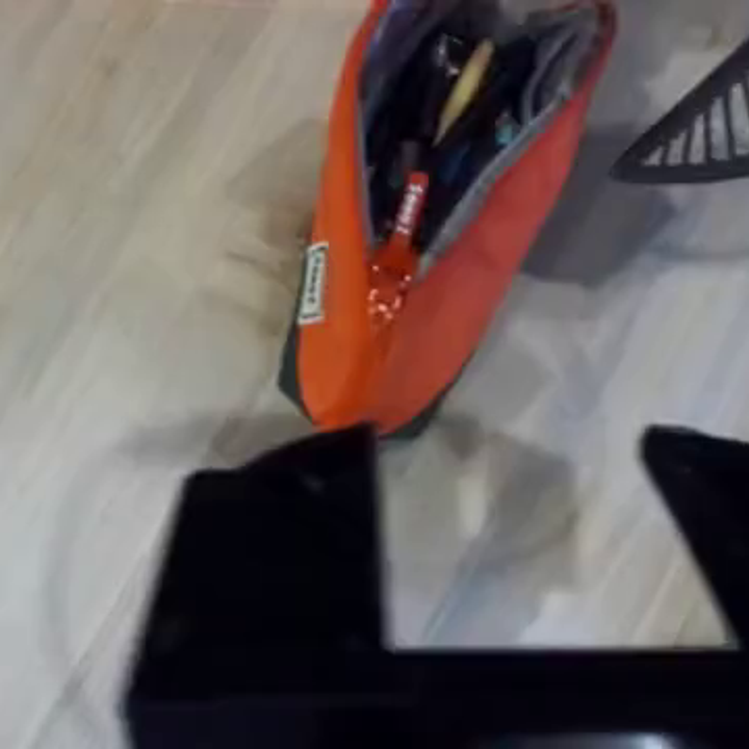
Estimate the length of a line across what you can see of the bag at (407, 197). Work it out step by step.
Actual size ~ 9.7 cm
Opposite edges: (323, 172), (536, 236)
Size in the image = sqrt((536 - 323)**2 + (236 - 172)**2) = 222 px
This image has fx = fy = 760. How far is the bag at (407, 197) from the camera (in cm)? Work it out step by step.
Distance from the camera = focal length * actual size / size in the image = 760 * 9.7 / 222 = 33.2 cm
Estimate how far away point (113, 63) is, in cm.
39.8
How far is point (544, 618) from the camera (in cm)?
37.6
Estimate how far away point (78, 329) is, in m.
0.382
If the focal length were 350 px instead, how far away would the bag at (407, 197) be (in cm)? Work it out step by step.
Distance from the camera = focal length * actual size / size in the image = 350 * 9.7 / 222 = 15.3 cm
